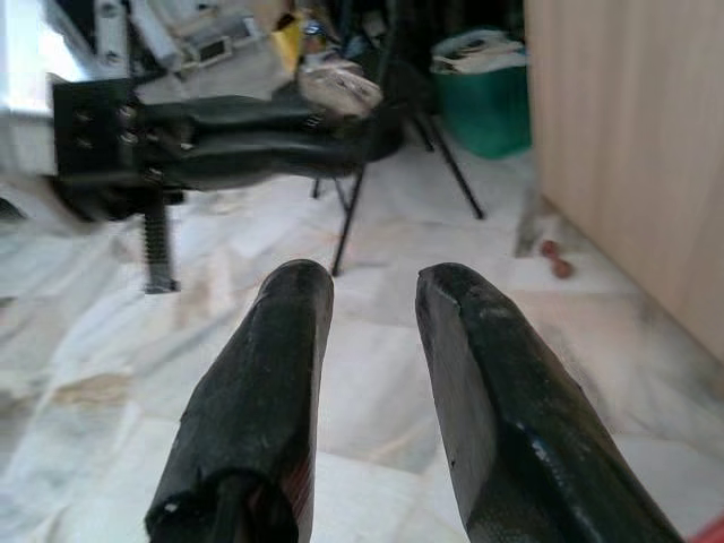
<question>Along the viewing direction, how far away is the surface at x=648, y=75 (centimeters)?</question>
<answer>59.3 cm</answer>
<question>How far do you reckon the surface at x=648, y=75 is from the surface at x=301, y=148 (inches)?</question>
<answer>24.4 in</answer>
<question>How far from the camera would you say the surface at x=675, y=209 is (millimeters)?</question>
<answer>641 mm</answer>
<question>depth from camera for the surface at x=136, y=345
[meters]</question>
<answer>1.198 m</answer>
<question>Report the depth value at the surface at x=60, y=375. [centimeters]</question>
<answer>122.6 cm</answer>
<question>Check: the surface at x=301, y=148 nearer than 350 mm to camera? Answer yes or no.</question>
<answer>yes</answer>
